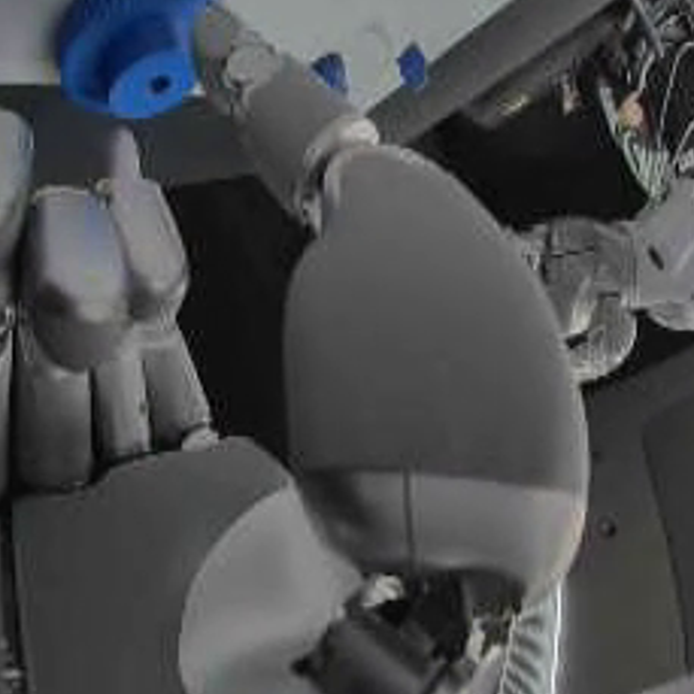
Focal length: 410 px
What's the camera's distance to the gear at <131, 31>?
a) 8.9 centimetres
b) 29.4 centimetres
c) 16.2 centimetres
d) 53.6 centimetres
a)
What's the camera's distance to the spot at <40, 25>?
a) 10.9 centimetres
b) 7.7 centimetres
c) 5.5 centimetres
b)
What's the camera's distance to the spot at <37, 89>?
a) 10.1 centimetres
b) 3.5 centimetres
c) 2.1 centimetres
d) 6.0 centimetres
a)
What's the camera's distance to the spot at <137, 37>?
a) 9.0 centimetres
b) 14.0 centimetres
a)
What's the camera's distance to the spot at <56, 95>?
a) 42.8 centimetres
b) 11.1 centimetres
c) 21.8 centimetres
b)
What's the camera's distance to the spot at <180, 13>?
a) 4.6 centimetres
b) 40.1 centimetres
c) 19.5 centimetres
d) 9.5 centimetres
d)
